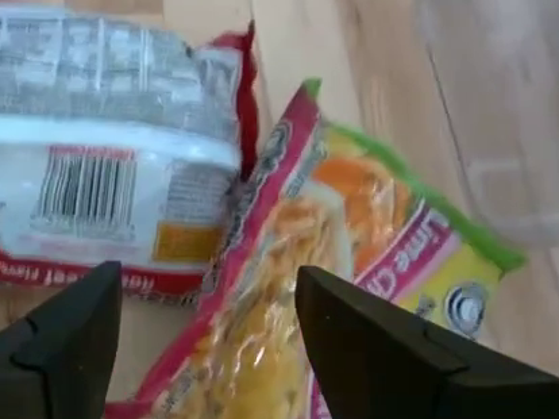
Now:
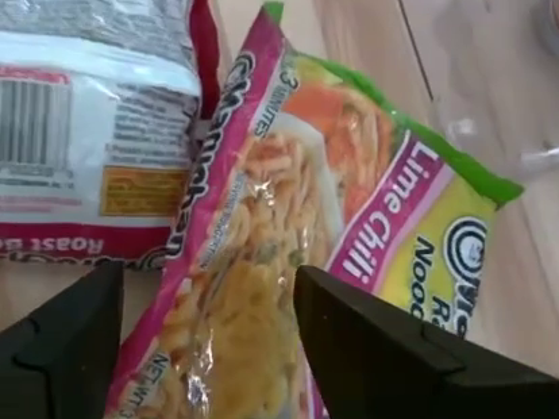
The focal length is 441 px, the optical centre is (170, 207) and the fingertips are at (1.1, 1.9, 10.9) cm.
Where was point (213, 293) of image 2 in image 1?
[237, 326]
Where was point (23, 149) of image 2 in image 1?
[98, 208]
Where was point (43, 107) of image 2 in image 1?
[114, 176]
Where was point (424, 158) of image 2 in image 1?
[435, 225]
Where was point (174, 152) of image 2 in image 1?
[215, 211]
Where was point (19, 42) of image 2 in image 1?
[99, 126]
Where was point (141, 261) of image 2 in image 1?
[183, 299]
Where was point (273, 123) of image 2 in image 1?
[302, 188]
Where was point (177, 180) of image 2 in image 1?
[216, 234]
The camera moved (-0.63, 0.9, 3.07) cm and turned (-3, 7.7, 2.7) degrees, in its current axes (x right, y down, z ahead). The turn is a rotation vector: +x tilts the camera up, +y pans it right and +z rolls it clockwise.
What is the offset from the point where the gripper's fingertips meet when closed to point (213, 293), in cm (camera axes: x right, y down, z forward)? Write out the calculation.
Match in image 1: (237, 326)
Lens distortion: small
Corrected for the turn = (237, 326) rotated by (3, -7.7, -2.7) degrees = (182, 298)
Parallax in x = 182 - 213 = -31 px
Pixels from centre = 182 - 170 = 12 px
Depth = (focal length · move right - pixels from centre · move ahead) / parallax = (441 · (-0.63) - 12 · 3.07) / (-31) = (-277.83 - 36.84) / (-31) = -314.67 / (-31) = 10.2 cm
Right of the camera = (x - centre x) · depth / focal length = (213 - 170) · 10.2 / 441 = 1.0 cm
Down from the camera = (y - centre y) · depth / focal length = (293 - 207) · 10.2 / 441 = 2.0 cm
From the fingertips = (right, down, depth) - fingertips = (1.0, 2.0, 10.2) - (1.1, 1.9, 10.9) = (-0.1, 0.1, -0.7) cm
Would the fingertips close on that exact spot? yes
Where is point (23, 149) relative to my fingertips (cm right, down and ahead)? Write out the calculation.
Match in image 1: (98, 208)
Lens distortion: small
Corrected for the turn = (98, 208) rotated by (3, -7.7, -2.7) degrees = (35, 189)
Parallax in y = 189 - 149 = 40 px
Pixels from centre = 189 - 207 = -18 px
Depth = (focal length · move down - pixels from centre · move ahead) / parallax = (441 · 0.9 - (-18) · 3.07) / 40 = (396.9 - (-55.26)) / 40 = 452.16 / 40 = 11.3 cm
Right of the camera = (x - centre x) · depth / focal length = (23 - 170) · 11.3 / 441 = -3.8 cm
Down from the camera = (y - centre y) · depth / focal length = (149 - 207) · 11.3 / 441 = -1.5 cm
From the fingertips = (right, down, depth) - fingertips = (-3.8, -1.5, 11.3) - (1.1, 1.9, 10.9) = (-4.9, -3.4, 0.4) cm
Would the fingertips close on that exact spot? no
